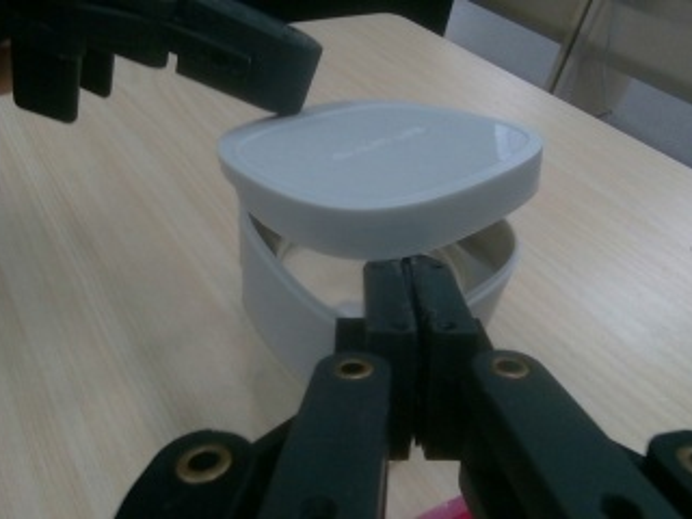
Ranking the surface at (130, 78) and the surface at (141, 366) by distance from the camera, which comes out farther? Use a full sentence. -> Of the surface at (130, 78) and the surface at (141, 366), the one sitting further away is the surface at (130, 78).
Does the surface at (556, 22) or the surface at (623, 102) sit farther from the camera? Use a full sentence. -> Between the surface at (623, 102) and the surface at (556, 22), the one that lies farther from the camera is the surface at (623, 102).
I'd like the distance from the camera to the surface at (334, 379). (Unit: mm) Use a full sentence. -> In this image, the depth of the surface at (334, 379) is roughly 67 mm.
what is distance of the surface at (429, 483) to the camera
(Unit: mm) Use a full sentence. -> The photo places the surface at (429, 483) at a depth of 187 mm.
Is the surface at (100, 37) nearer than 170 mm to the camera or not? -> Yes
